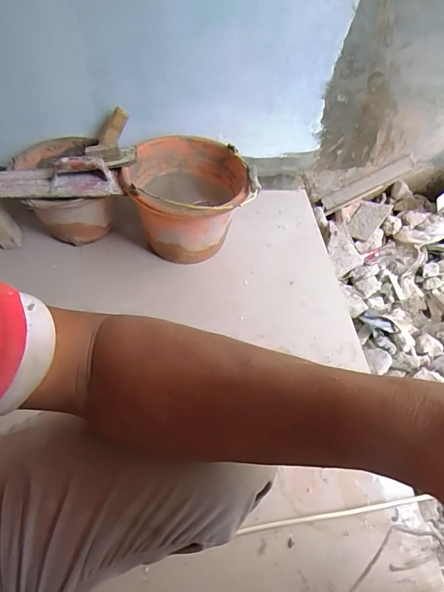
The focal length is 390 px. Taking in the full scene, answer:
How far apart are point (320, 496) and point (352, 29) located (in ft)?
3.06

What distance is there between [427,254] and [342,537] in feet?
2.63

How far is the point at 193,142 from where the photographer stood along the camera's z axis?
94.0 centimetres

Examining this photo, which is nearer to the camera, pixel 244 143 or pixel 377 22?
pixel 377 22

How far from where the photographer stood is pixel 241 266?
95.1 centimetres

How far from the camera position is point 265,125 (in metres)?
1.00

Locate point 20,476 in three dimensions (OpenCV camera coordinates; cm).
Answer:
(-17.2, 15.4, 33.2)

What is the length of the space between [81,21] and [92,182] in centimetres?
27.8

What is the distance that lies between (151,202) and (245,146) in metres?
0.40

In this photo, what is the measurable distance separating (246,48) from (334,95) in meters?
0.25

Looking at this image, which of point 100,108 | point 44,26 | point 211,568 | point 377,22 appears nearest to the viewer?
point 211,568

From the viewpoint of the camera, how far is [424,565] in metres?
0.59

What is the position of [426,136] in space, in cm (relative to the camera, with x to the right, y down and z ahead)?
(56.4, -43.9, 107.3)

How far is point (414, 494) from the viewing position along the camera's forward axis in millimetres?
649

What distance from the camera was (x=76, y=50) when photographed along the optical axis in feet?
2.59

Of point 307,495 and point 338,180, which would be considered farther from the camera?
point 338,180

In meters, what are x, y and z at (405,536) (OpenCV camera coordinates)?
(0.287, 0.377, 0.610)

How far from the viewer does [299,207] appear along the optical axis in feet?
3.66

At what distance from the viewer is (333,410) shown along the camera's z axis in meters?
0.15

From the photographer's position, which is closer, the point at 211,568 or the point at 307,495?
the point at 211,568

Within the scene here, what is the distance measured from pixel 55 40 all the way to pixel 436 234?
1.03 meters

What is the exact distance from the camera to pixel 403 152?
3.602 feet

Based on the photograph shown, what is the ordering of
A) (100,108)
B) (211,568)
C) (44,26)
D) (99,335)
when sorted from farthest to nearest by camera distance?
(100,108), (44,26), (211,568), (99,335)
